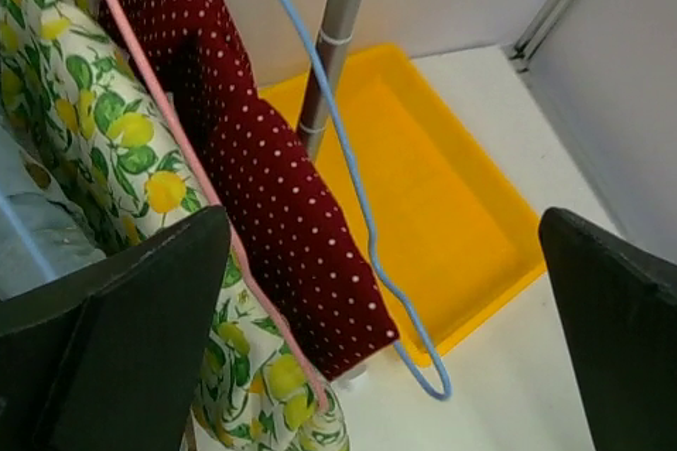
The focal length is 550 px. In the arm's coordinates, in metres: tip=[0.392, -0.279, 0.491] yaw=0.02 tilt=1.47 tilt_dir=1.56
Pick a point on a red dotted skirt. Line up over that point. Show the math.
Red dotted skirt: at (253, 159)
Going straight down, the gripper lands at: (296, 358)
Offset right in the image ≈ -0.037 m
Offset up in the image ≈ 0.099 m
Image right, in the arm's axes = (cos(yaw), sin(yaw)) = (cos(0.02), sin(0.02)) = (1.000, 0.020)
Image up, in the arm's axes = (-sin(yaw), cos(yaw)) = (-0.020, 1.000)
Move = offset right × image right + offset up × image up = -0.037 × (1.000, 0.020) + 0.099 × (-0.020, 1.000) = (-0.039, 0.098) m
New position = tip + move = (0.392, -0.279) + (-0.039, 0.098) = (0.353, -0.181) m
Distance to move = √((-0.039)² + 0.098²) = 0.105 m
Already lined up (within 0.02 m)? 0.105 ≥ 0.02, so no
